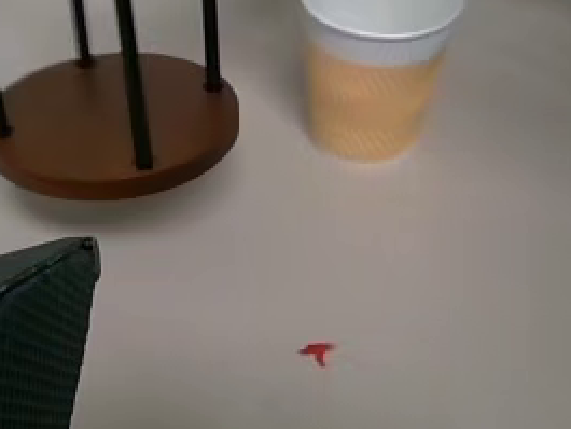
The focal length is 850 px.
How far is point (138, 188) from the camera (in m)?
0.340
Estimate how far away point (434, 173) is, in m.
0.404
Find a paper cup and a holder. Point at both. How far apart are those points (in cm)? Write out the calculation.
Paper cup: pixel (384, 9), depth ~ 39.3 cm
Holder: pixel (78, 106), depth ~ 37.5 cm
Gap in the image plane ~ 14.5 cm
Depth gap = 39.3 - 37.5 = 1.8 cm
Total distance = sqrt(gap in the image plane**2 + depth gap**2) = sqrt(14.5**2 + 1.8**2) = 14.6 cm
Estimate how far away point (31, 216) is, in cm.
37.9
